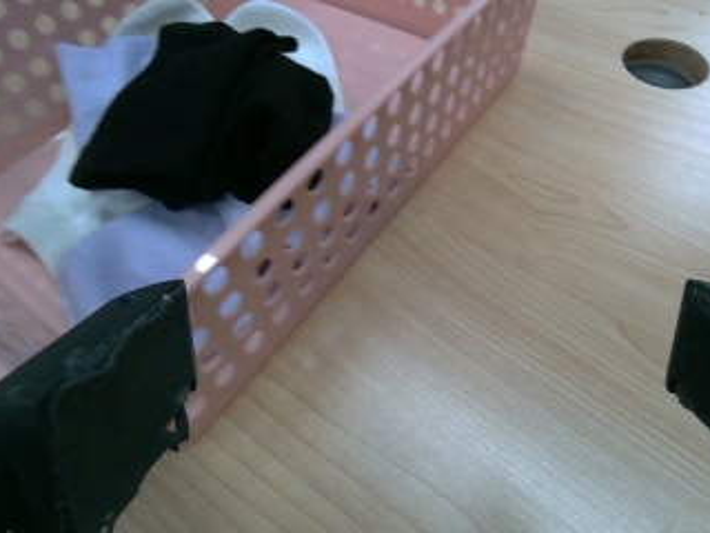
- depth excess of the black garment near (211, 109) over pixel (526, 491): 4.0 centimetres
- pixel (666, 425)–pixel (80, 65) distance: 31.9 centimetres
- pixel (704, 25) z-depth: 29.2 centimetres
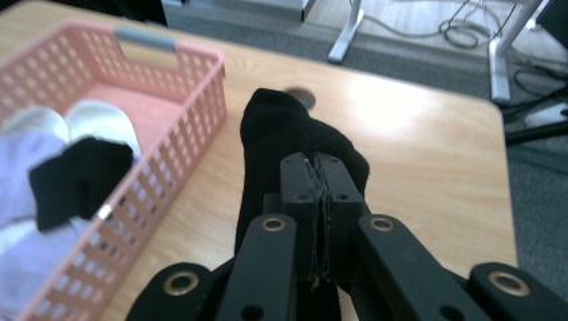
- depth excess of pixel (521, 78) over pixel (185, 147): 107.7 centimetres
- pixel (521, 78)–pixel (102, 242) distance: 175.2 centimetres
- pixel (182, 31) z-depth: 158.2 centimetres
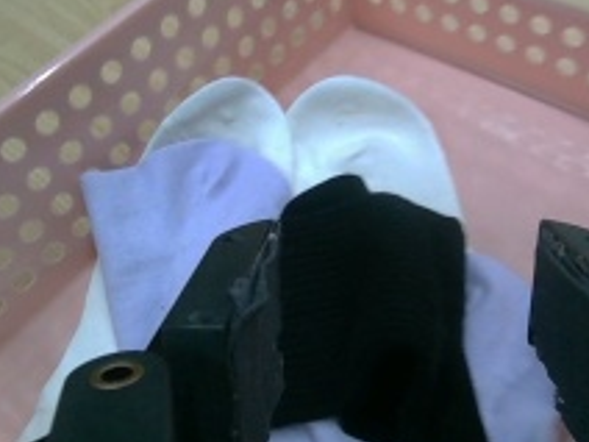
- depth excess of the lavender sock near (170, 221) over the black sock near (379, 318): 7.9 centimetres
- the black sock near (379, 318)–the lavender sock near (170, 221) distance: 11.0 centimetres
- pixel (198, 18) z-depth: 25.1 centimetres
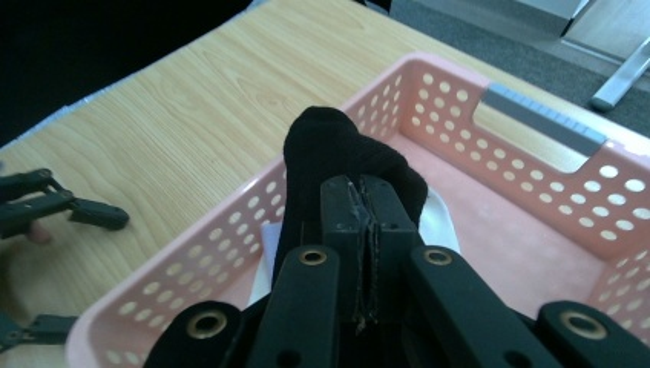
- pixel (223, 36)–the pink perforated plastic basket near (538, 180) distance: 38.9 centimetres
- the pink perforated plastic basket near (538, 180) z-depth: 24.6 centimetres
